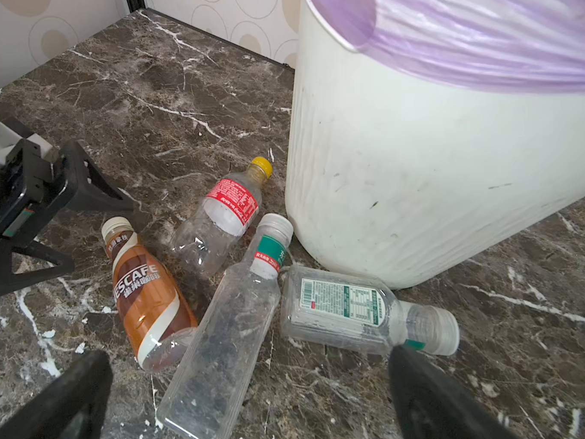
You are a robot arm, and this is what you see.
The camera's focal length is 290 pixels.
Are your fingers closer to the white cap at pixel <271, 220> or the label at pixel <349, 301>?
Options: the label | the white cap
the label
Does the end effector have to travel left to line up with the yellow-capped bottle at pixel <205, 236>?
Options: No | Yes
Yes
How far are you from the brown-orange plastic bottle at pixel <157, 315>? Measure from the fingertips.
Options: 76 cm | 18 cm | 37 cm | 9 cm
18 cm
how far forward must the claw go to be level with the yellow-capped bottle at pixel <205, 236>
Options: 9 cm | 19 cm
19 cm
